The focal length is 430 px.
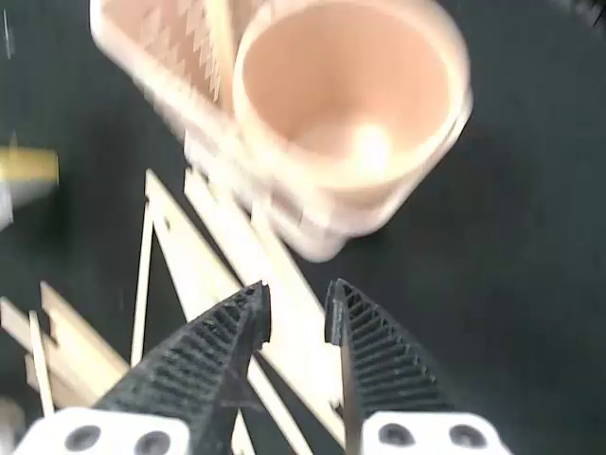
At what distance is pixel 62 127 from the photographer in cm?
30.6

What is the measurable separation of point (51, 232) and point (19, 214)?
27 mm

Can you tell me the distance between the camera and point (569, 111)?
1.069 feet

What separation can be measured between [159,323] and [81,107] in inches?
6.46

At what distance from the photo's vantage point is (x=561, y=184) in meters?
0.320

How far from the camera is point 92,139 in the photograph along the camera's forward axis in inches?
12.03

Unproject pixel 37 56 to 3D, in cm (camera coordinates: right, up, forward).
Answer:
(-19.9, 12.5, 31.0)

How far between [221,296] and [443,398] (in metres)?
0.234

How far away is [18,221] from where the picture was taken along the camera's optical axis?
0.299 m

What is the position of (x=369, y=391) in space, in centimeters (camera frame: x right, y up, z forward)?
(1.2, -3.3, 8.6)

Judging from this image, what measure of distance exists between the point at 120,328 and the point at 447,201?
24.8 centimetres

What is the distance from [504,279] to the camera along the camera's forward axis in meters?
0.312

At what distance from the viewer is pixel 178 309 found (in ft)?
0.977

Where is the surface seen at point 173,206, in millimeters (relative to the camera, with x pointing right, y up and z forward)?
(-98, 15, 304)

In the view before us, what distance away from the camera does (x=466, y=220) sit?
0.314 metres

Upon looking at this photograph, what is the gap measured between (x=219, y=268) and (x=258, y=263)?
0.092 feet

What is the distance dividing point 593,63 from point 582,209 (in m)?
0.116

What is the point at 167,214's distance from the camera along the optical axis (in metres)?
0.303
